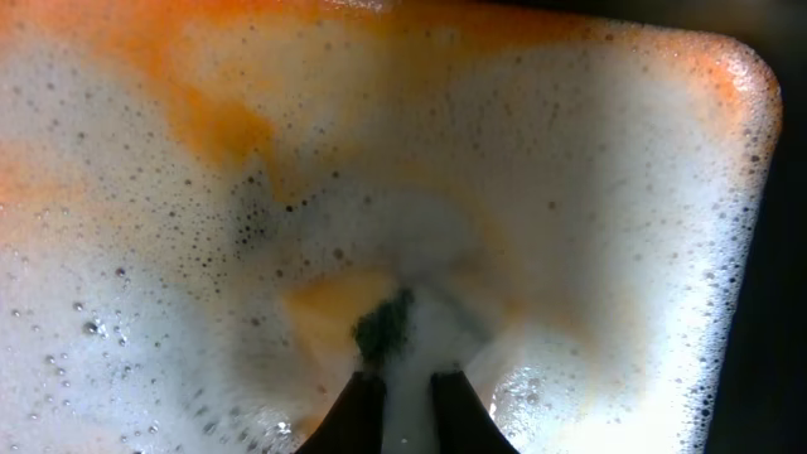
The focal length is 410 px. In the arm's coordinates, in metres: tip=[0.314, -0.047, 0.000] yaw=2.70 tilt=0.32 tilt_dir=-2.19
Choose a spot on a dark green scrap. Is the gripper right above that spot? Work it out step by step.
Dark green scrap: at (381, 327)
Going straight down, the gripper lands at: (403, 372)
Error right in the image ≈ -0.004 m
Error up in the image ≈ 0.014 m
Image right, in the arm's axes = (cos(yaw), sin(yaw)) = (cos(2.70), sin(2.70)) = (-0.904, 0.427)
Image up, in the arm's axes = (-sin(yaw), cos(yaw)) = (-0.427, -0.904)
Move = error right × image right + error up × image up = -0.004 × (-0.904, 0.427) + 0.014 × (-0.427, -0.904) = (-0.002, -0.014) m
Goal = tip + move = (0.314, -0.047) + (-0.002, -0.014) = (0.312, -0.061) m
Length of the move = √((-0.002)² + (-0.014)²) = 0.014 m
Lined up (within 0.02 m)? 0.014 < 0.02, so yes
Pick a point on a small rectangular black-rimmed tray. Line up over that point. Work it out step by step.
Small rectangular black-rimmed tray: at (744, 151)
Going straight down, the gripper lands at: (403, 372)
Error right in the image ≈ 0.072 m
Error up in the image ≈ 0.052 m
Image right, in the arm's axes = (cos(yaw), sin(yaw)) = (cos(2.70), sin(2.70)) = (-0.904, 0.427)
Image up, in the arm's axes = (-sin(yaw), cos(yaw)) = (-0.427, -0.904)
Move = error right × image right + error up × image up = 0.072 × (-0.904, 0.427) + 0.052 × (-0.427, -0.904) = (-0.087, -0.016) m
Goal = tip + move = (0.314, -0.047) + (-0.087, -0.016) = (0.227, -0.063) m
Length of the move = √((-0.087)² + (-0.016)²) = 0.088 m
Lined up before moving (within 0.02 m)? 0.088 ≥ 0.02, so no
